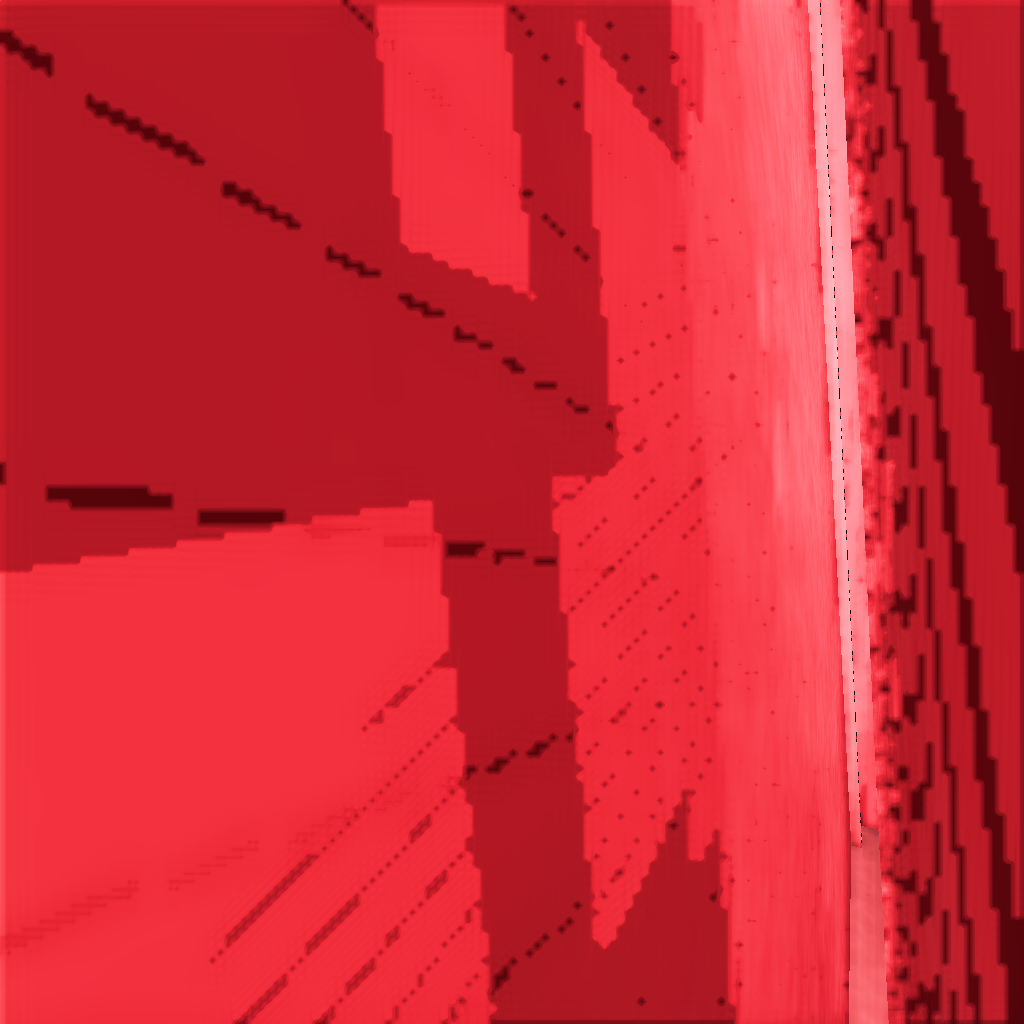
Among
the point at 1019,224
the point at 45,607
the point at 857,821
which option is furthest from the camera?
the point at 857,821

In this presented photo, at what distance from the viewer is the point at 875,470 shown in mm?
288

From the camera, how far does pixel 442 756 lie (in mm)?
107

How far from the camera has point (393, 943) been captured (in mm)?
95

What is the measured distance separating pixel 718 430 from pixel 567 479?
8.35 inches

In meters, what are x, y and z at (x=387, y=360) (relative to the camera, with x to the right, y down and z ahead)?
(-0.023, -0.028, 0.099)

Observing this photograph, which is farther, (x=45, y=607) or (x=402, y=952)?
(x=402, y=952)

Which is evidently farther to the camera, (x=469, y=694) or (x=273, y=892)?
(x=469, y=694)

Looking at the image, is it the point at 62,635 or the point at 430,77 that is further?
the point at 430,77

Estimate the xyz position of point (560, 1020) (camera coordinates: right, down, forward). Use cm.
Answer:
(1.3, 13.6, 14.2)

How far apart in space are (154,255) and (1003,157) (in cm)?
8.2

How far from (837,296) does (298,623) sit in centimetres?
211.1

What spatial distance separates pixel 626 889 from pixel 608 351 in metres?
0.187

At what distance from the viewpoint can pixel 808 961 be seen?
0.627 meters

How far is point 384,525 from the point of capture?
0.097m

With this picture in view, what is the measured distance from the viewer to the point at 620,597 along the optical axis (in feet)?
0.619

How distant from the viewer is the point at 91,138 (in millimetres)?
61

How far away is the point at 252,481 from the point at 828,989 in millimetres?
1205

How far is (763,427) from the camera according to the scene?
49.3cm

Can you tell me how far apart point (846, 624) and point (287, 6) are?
2.055m

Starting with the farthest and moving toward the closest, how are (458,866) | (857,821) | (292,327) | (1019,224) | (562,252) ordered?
(857,821) > (562,252) > (458,866) > (292,327) > (1019,224)

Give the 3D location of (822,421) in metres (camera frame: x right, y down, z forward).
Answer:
(0.787, -0.229, 1.346)

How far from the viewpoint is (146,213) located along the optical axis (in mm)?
66
